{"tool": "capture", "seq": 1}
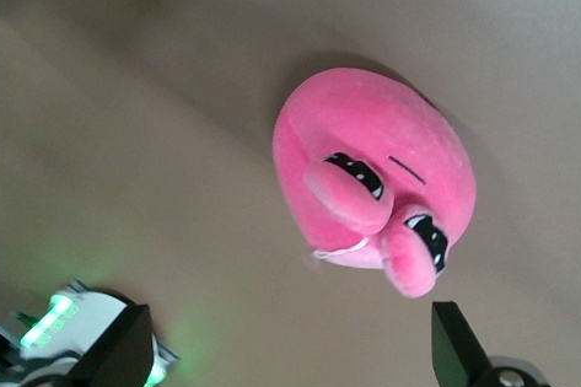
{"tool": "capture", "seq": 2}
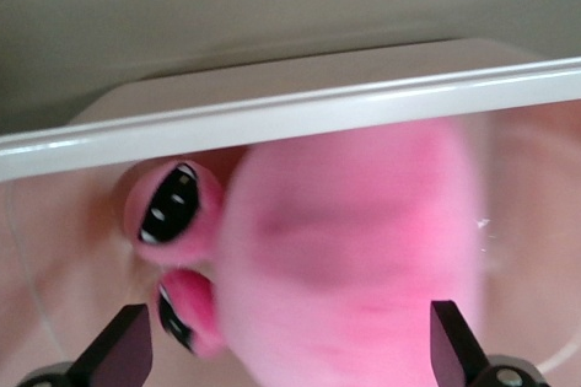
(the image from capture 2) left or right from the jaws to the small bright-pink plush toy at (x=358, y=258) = Right
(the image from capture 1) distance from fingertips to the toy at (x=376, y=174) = 17.3 centimeters
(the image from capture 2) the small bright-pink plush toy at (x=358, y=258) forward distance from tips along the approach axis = 3.7 centimeters
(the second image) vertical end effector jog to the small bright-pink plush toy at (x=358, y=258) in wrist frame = Up: 0.5 centimeters
